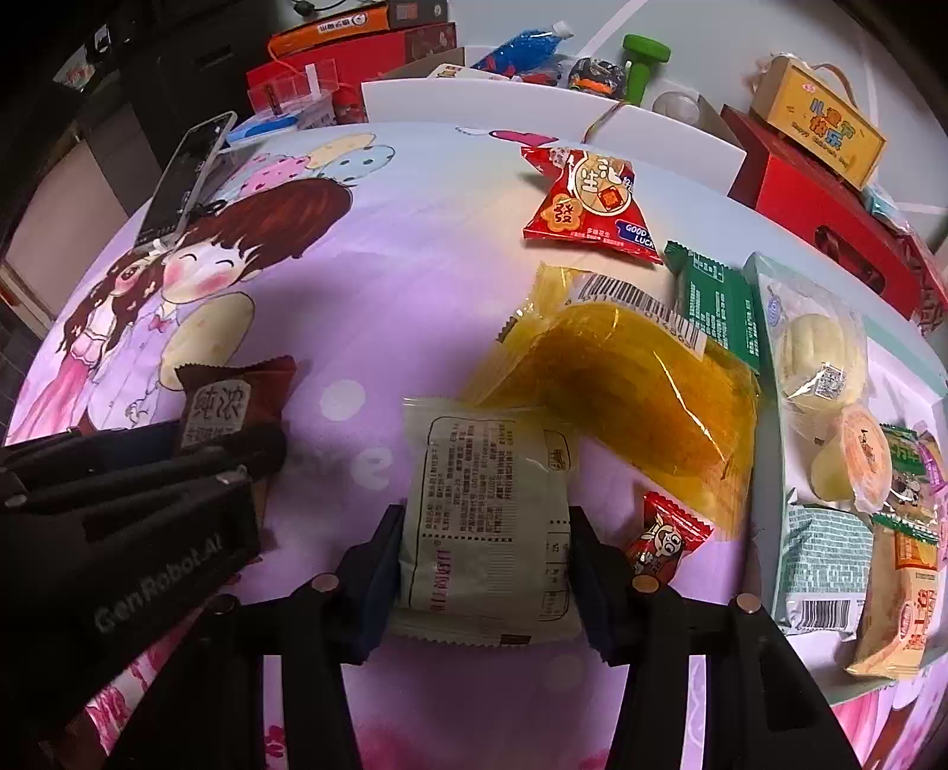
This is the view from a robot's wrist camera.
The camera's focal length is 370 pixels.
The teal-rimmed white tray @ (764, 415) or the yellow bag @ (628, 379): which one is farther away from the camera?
teal-rimmed white tray
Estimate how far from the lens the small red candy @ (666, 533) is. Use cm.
10.5
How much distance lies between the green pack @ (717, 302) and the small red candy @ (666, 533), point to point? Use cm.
11.0
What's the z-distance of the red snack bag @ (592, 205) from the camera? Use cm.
15.9
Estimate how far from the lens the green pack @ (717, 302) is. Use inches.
5.5
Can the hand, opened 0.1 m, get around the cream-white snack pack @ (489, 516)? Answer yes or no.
yes
